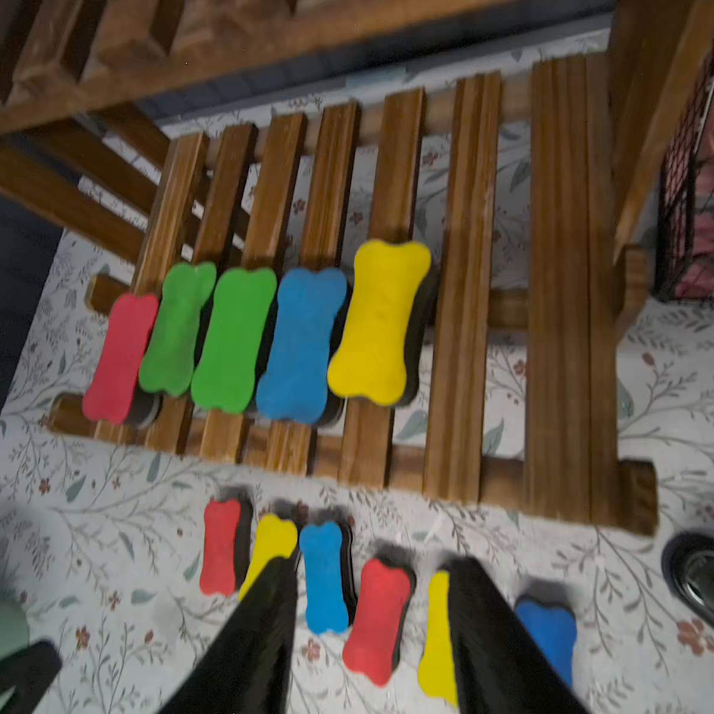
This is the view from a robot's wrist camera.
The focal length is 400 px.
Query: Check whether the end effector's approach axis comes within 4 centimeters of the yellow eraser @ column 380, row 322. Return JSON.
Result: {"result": true}
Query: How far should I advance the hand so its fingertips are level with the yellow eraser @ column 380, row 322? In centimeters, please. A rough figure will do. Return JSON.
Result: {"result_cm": 10}
